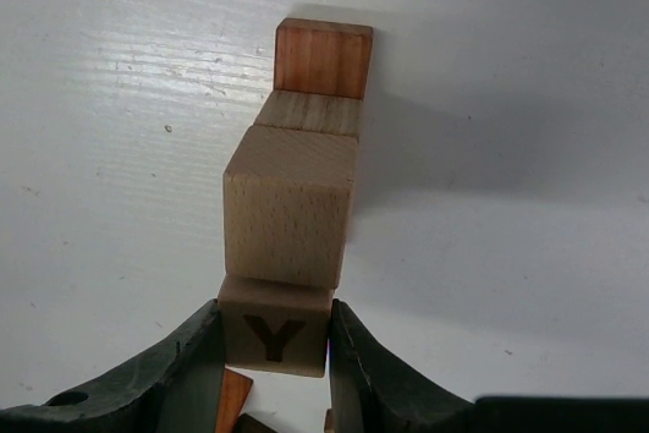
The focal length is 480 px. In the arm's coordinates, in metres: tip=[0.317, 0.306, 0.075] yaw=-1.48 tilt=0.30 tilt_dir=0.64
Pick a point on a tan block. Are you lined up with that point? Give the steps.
Tan block: pixel (275, 322)
Spot straight below the gripper: (277, 311)
Error right in the picture ≈ 0.003 m
Error up in the picture ≈ 0.011 m (measured in the arm's xy plane; from this camera angle, the point appears below the landing spot)
Picture right, in the arm's axes = (cos(yaw), sin(yaw)) = (cos(-1.48), sin(-1.48)) = (0.091, -0.996)
Picture up, in the arm's axes = (-sin(yaw), cos(yaw)) = (0.996, 0.091)
Move = error right · picture right + error up · picture up = 0.003 · (0.091, -0.996) + 0.011 · (0.996, 0.091) = (0.011, -0.002) m
Target = tip + move = (0.317, 0.306) + (0.011, -0.002) = (0.328, 0.304) m
Distance to move = √(0.011² + (-0.002)²) = 0.011 m
Lined up (within 0.02 m)? 0.011 < 0.02, so yes
